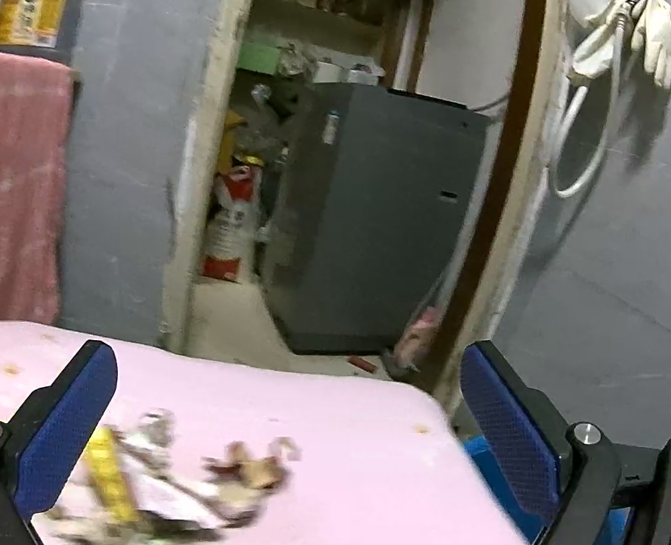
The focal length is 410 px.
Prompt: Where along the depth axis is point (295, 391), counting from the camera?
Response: Roughly 35.5 cm.

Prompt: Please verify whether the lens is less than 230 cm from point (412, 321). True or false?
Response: True.

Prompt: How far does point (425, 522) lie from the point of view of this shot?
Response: Looks like 23.7 cm.

